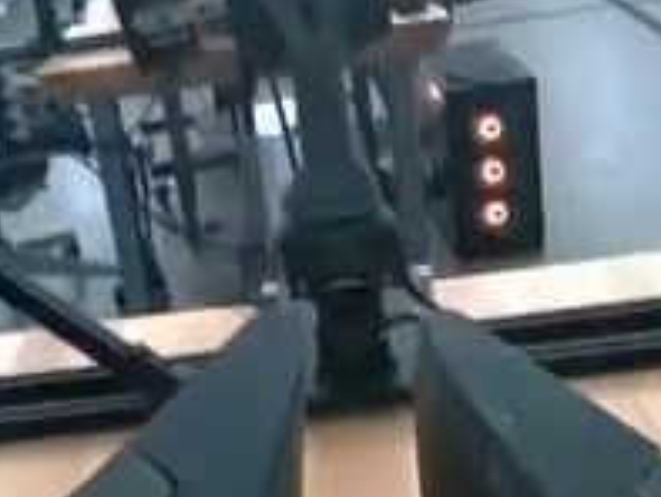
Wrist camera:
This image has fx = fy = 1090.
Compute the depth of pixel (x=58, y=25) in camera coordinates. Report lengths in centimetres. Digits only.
214
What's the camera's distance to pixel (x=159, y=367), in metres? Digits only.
0.82
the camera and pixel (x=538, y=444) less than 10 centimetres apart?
Yes
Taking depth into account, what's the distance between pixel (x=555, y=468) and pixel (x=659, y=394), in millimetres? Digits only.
762
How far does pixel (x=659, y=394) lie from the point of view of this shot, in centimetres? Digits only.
80
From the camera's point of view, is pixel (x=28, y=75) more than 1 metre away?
Yes
